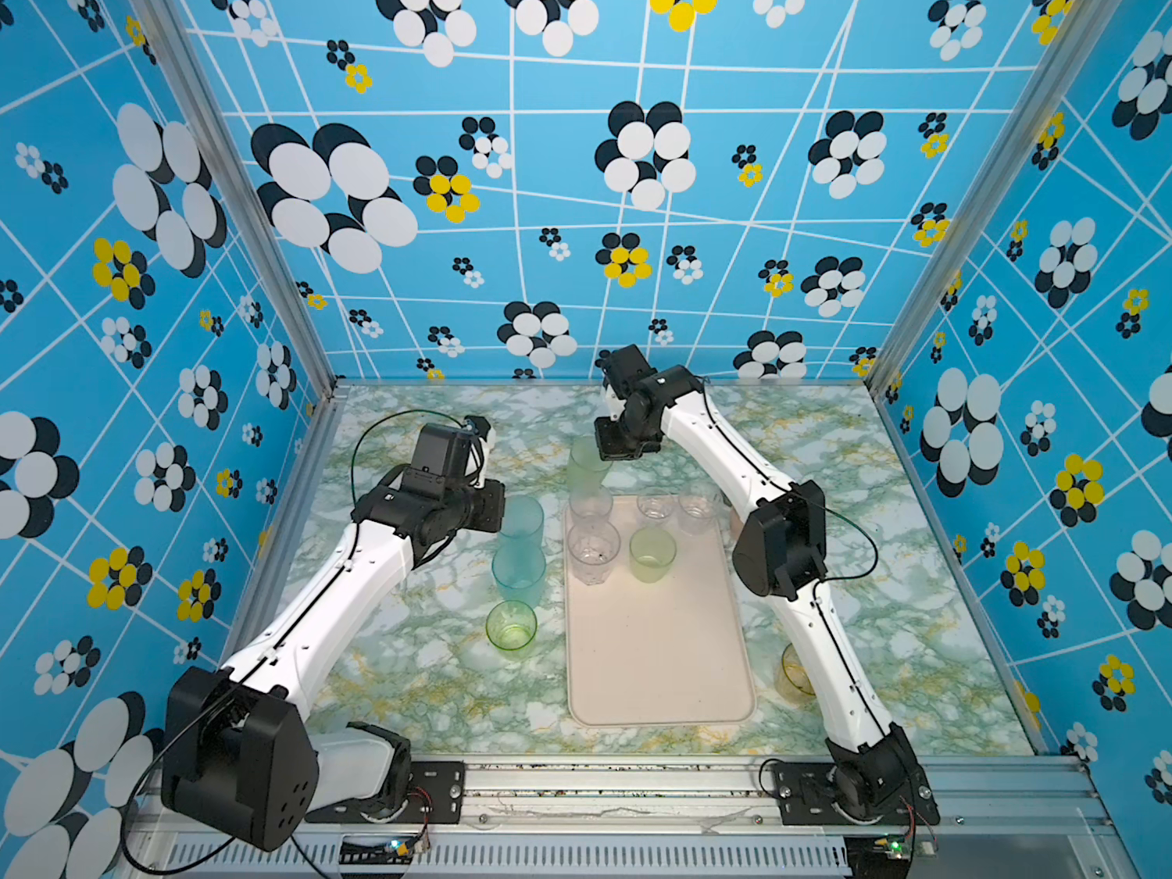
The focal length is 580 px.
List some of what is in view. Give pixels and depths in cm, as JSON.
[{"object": "clear ribbed glass", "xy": [655, 506], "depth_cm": 100.9}, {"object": "clear faceted glass", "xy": [698, 502], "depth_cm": 100.9}, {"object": "clear smooth glass", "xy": [592, 545], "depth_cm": 95.7}]
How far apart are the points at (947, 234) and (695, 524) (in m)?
0.66
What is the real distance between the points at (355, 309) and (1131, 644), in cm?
129.1
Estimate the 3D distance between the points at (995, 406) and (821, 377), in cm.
36.2
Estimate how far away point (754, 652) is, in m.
0.88
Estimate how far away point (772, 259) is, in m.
1.05
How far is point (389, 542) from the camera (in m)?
0.54
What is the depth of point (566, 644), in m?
0.86
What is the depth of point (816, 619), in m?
0.66
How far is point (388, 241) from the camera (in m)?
1.02
